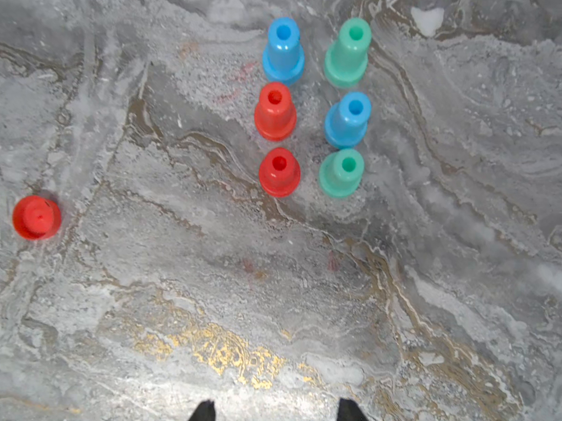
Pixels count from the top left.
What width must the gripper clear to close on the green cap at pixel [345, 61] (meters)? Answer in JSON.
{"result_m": 0.022}
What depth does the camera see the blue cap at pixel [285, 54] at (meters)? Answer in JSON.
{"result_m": 0.169}
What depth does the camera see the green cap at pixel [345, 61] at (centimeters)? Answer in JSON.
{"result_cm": 17.6}
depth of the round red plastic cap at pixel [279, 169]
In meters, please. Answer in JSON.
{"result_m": 0.174}
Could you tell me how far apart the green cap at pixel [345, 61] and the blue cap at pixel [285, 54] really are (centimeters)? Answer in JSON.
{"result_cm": 3.5}
